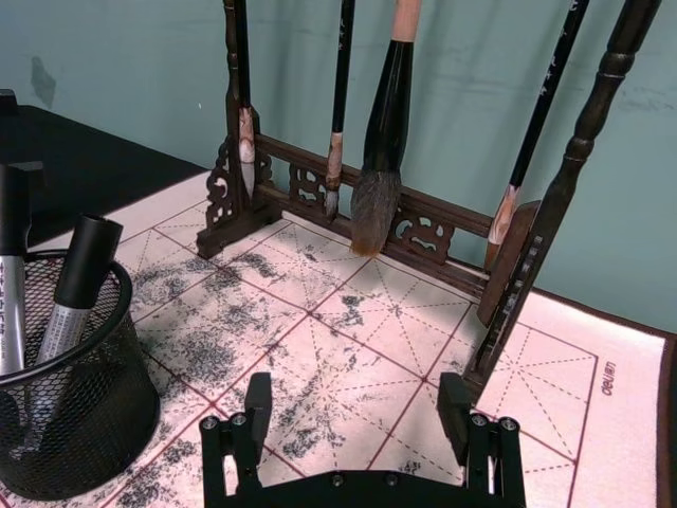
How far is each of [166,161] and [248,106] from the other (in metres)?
0.266

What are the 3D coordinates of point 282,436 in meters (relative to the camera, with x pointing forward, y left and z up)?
(0.245, 0.031, -0.108)

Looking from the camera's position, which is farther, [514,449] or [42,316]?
[42,316]

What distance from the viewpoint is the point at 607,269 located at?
340 mm

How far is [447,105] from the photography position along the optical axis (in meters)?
0.351

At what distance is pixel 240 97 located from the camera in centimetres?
30.9

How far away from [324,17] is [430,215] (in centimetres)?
22.0

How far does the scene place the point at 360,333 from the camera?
0.315 metres

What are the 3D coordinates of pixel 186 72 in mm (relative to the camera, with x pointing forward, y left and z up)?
(480, 173, 211)

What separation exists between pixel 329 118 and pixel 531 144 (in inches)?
9.43

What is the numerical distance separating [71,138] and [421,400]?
58.0 cm

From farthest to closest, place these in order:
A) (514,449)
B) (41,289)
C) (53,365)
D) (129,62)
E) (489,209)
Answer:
(129,62) → (489,209) → (41,289) → (53,365) → (514,449)

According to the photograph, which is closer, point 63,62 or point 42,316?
point 42,316

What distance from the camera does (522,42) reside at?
0.303 m

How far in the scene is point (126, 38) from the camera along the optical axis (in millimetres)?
506

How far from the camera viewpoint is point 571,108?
308mm

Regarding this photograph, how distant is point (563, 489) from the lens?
23.0cm

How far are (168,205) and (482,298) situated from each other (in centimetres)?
33.1

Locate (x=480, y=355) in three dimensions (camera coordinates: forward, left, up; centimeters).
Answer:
(26.8, -9.3, -6.5)

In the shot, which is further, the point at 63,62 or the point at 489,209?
the point at 63,62

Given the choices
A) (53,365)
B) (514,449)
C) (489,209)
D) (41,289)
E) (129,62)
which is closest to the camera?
(514,449)

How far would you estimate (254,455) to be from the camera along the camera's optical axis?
4.88 inches

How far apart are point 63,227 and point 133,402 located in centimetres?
26.4
